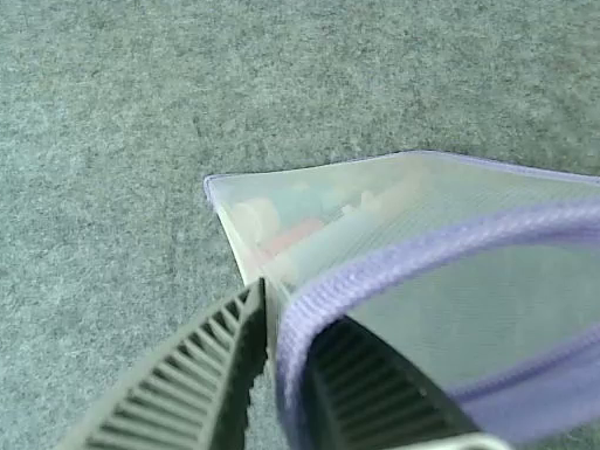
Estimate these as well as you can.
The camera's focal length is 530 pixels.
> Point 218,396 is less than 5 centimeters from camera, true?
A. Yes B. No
B
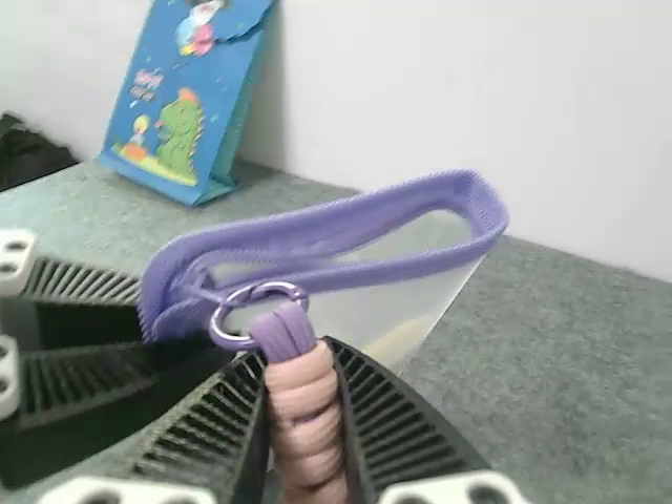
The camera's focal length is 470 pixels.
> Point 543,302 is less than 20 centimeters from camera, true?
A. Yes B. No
B
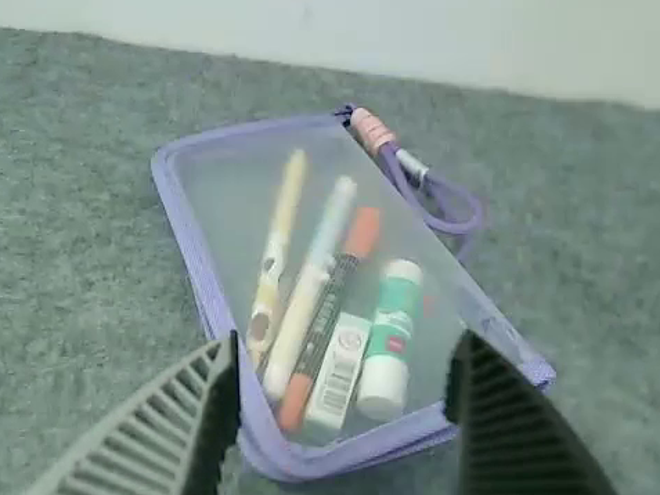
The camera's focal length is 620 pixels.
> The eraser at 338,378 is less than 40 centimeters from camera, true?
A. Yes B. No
A
